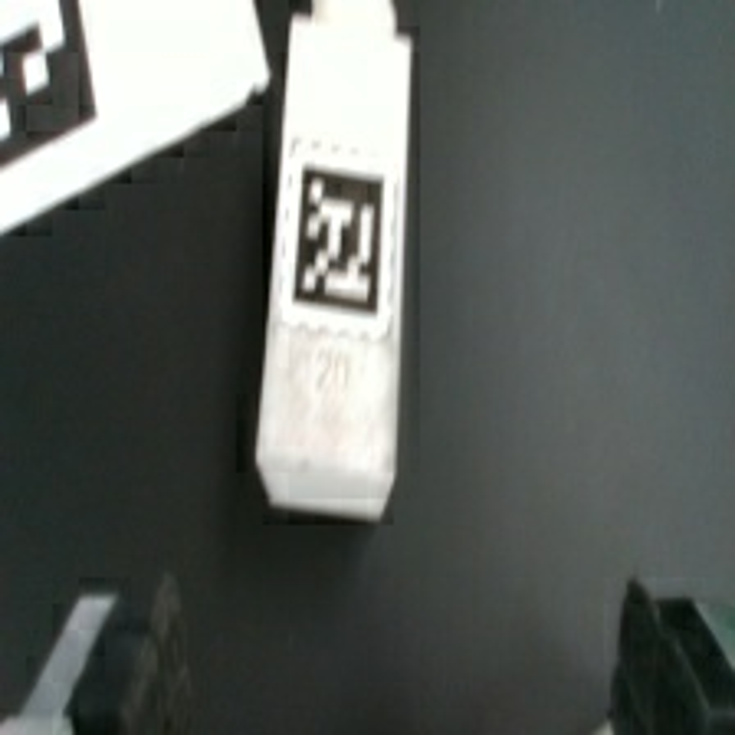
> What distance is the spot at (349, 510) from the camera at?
From the lens, the spot at (349, 510) is about 0.133 m away.
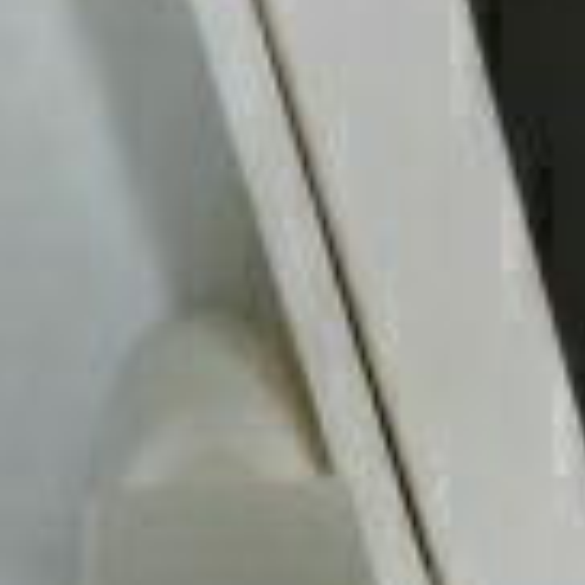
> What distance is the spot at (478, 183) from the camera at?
From the lens, the spot at (478, 183) is about 0.130 m away.
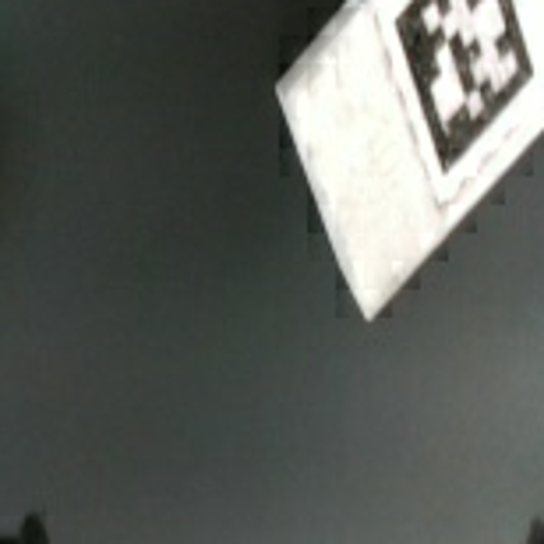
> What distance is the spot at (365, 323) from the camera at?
From the lens, the spot at (365, 323) is about 0.141 m away.
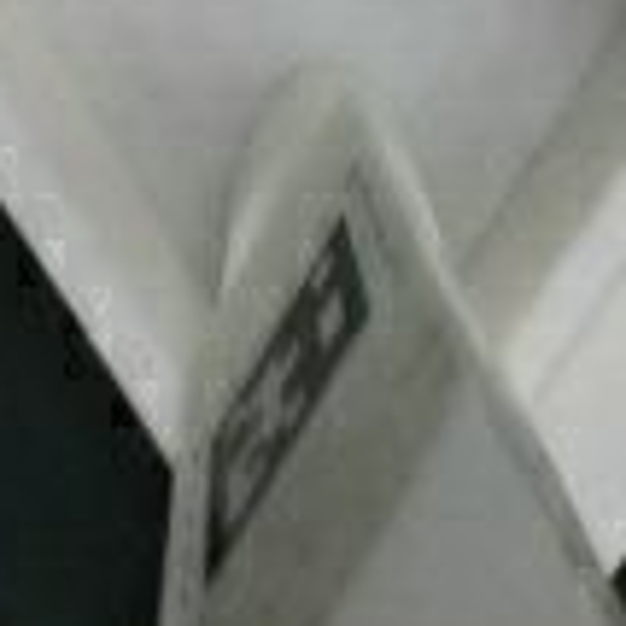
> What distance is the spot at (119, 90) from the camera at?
From the lens, the spot at (119, 90) is about 0.152 m away.
